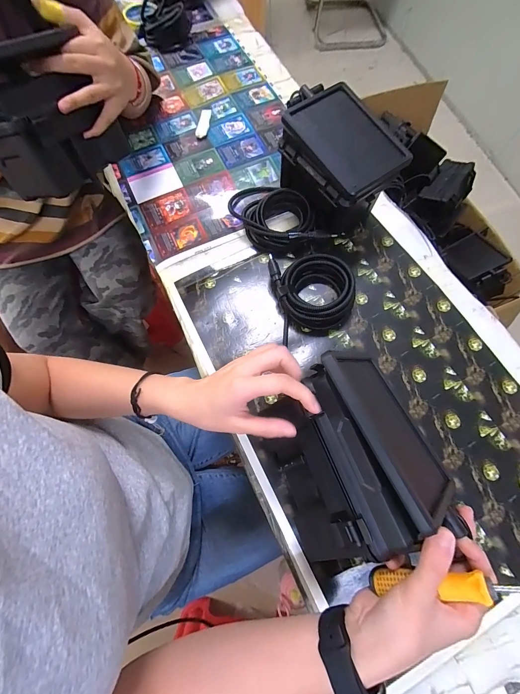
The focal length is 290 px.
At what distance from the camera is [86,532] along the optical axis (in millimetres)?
214

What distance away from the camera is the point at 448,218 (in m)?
0.847

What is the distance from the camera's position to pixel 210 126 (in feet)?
1.940

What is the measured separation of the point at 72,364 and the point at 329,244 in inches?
17.10

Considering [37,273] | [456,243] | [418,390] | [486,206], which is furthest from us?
[486,206]

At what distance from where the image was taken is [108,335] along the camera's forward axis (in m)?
0.802

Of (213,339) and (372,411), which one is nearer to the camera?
(372,411)

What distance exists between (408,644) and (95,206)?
2.812 feet

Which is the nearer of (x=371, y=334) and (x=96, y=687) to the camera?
(x=96, y=687)

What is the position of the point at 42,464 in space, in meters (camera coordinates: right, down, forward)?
(-0.155, 0.084, 0.206)

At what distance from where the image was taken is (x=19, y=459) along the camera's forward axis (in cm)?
19.6

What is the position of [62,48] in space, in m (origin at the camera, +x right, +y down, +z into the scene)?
(-0.232, -0.351, 0.340)

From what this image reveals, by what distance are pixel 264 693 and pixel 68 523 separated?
0.732ft

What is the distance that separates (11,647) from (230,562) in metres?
0.399

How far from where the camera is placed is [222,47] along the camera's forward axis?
66.7 centimetres

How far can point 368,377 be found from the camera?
1.044ft

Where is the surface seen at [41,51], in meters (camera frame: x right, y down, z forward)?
(-0.251, -0.338, 0.331)

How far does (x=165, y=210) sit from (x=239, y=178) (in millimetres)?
152

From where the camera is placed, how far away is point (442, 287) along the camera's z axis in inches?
18.71

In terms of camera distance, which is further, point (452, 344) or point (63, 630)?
point (452, 344)

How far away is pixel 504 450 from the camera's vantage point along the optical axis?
0.384 meters

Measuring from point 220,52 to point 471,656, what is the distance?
1114 mm

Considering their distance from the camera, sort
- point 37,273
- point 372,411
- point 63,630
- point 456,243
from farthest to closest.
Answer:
point 456,243
point 37,273
point 372,411
point 63,630
